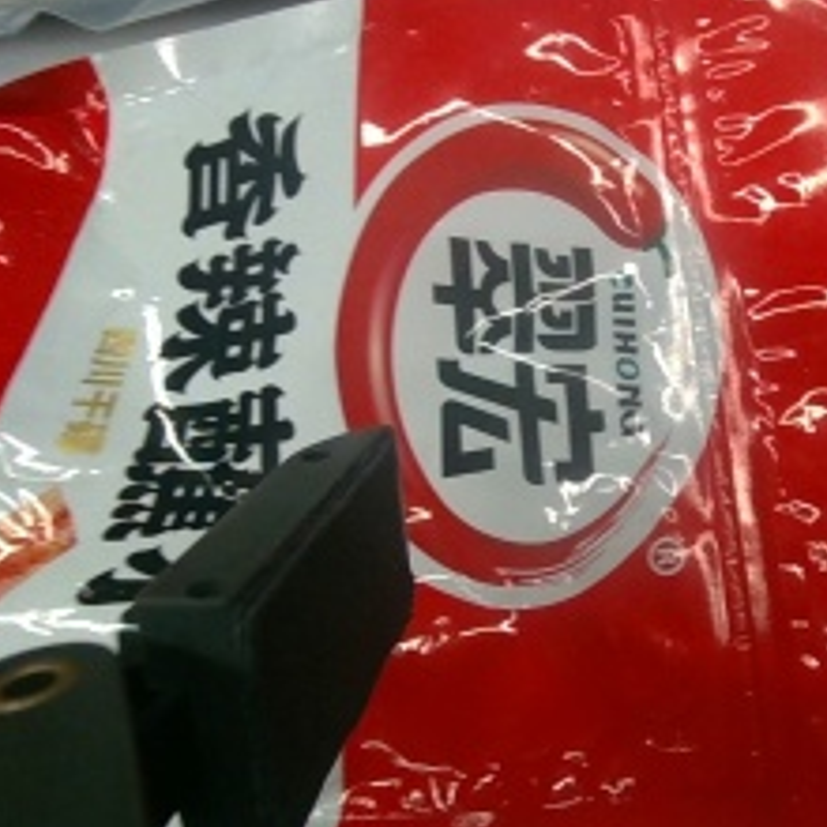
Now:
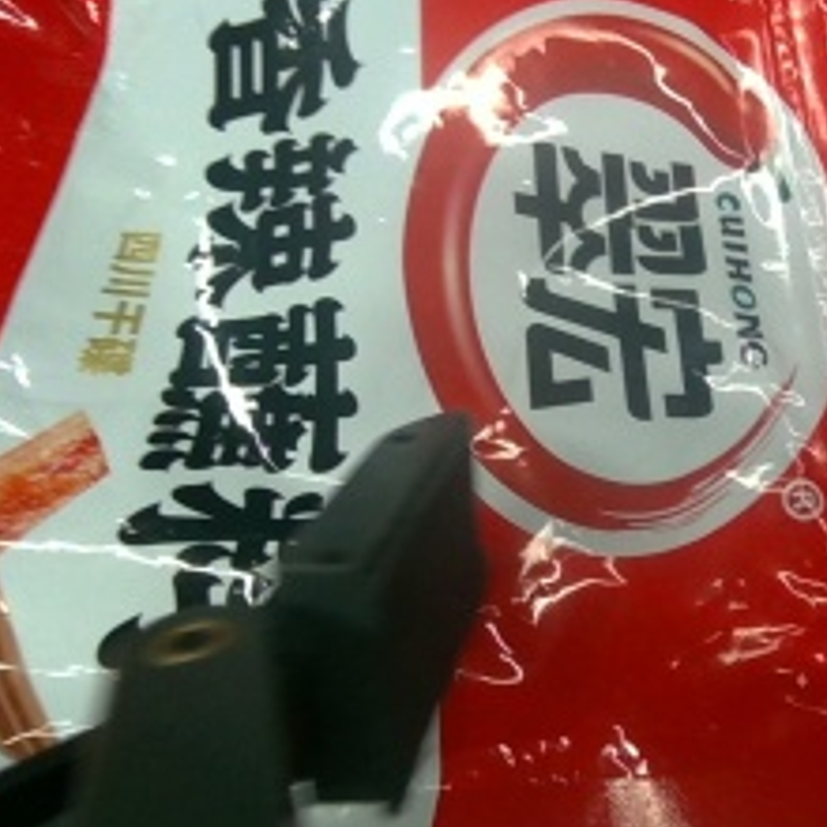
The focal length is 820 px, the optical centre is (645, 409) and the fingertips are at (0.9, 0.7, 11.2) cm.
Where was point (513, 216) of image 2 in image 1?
[432, 305]
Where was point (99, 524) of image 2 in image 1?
[63, 588]
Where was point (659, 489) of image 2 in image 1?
[547, 548]
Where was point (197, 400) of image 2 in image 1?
[156, 474]
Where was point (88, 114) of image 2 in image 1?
[82, 229]
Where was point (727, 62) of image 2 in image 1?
[624, 152]
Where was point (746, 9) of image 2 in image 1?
[642, 103]
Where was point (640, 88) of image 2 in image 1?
[546, 183]
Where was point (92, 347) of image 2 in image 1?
[69, 431]
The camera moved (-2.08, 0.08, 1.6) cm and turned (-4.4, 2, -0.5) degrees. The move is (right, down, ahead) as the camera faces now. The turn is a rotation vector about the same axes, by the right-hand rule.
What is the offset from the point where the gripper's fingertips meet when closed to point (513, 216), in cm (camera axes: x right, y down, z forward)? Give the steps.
Same point in image 1: (432, 305)
Lens distortion: small
Without the rotation = (432, 305) rotated by (4.4, -2, 0.5) degrees = (399, 237)
Shift in x = 399 − 513 = -114 px
Pixels from centre = 399 − 645 = -246 px
Depth = (focal length × move right − pixels from centre × move ahead) / shift = (820 × (-2.08) − (-246) × 1.6) / (-114) = (-1705.6 − (-393.6)) / (-114) = -1312 / (-114) = 11.5 cm
Right of the camera = (x − centre x) × depth / focal length = (513 − 645) × 11.5 / 820 = -1.9 cm
Down from the camera = (y − centre y) × depth / focal length = (216 − 409) × 11.5 / 820 = -2.7 cm
From the fingertips = (right, down, depth) − fingertips = (-1.9, -2.7, 11.5) − (0.9, 0.7, 11.2) = (-2.8, -3.4, 0.3) cm
Between the fingers? no
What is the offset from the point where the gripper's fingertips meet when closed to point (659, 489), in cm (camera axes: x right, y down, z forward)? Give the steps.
Same point in image 1: (547, 548)
Lens distortion: small
Without the rotation = (547, 548) rotated by (4.4, -2, 0.5) degrees = (518, 483)
Shift in x = 518 − 659 = -141 px
Pixels from centre = 518 − 645 = -127 px
Depth = (focal length × move right − pixels from centre × move ahead) / shift = (820 × (-2.08) − (-127) × 1.6) / (-141) = (-1705.6 − (-203.2)) / (-141) = -1502.4 / (-141) = 10.7 cm
Right of the camera = (x − centre x) × depth / focal length = (659 − 645) × 10.7 / 820 = 0.2 cm
Down from the camera = (y − centre y) × depth / focal length = (489 − 409) × 10.7 / 820 = 1.0 cm
From the fingertips = (right, down, depth) − fingertips = (0.2, 1.0, 10.7) − (0.9, 0.7, 11.2) = (-0.7, 0.3, -0.5) cm
Between the fingers? yes
